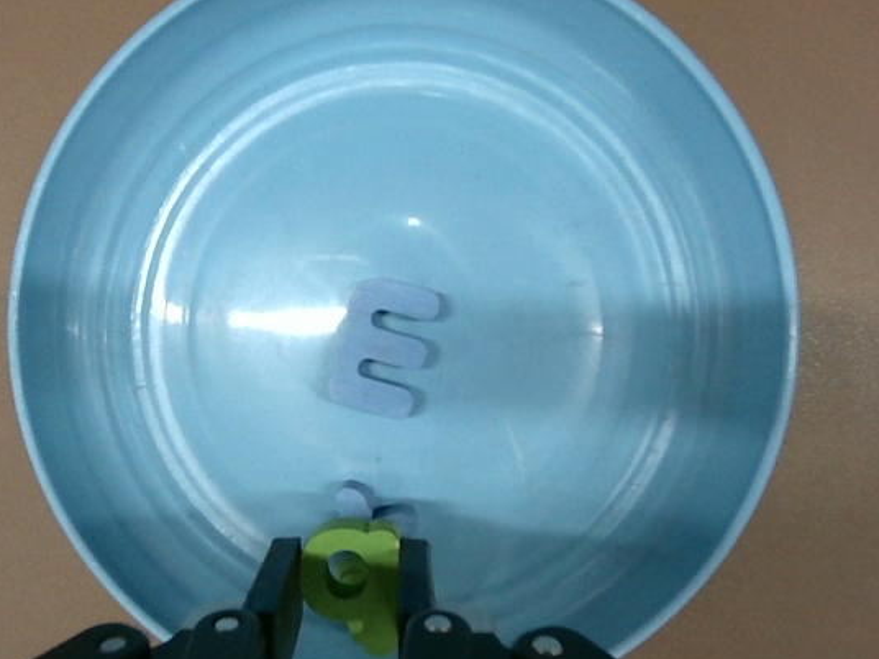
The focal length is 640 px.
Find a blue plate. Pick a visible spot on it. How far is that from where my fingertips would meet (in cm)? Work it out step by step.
Where the fingertips would meet: pixel (347, 599), depth ~ 16.4 cm
Blue plate: pixel (486, 135), depth ~ 17.6 cm
Forward = object depth - fingertip depth = 17.6 - 16.4 = 1.2 cm
Right of the fingertips ~ 3.8 cm
Down from the fingertips ~ -12.4 cm
Total distance = sqrt(forward**2 + right**2 + down**2) = sqrt(1.2**2 + 3.8**2 + (-12.4)**2) = 13.0 cm
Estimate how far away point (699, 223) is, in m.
0.161
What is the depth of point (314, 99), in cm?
17.9
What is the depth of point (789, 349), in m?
0.148
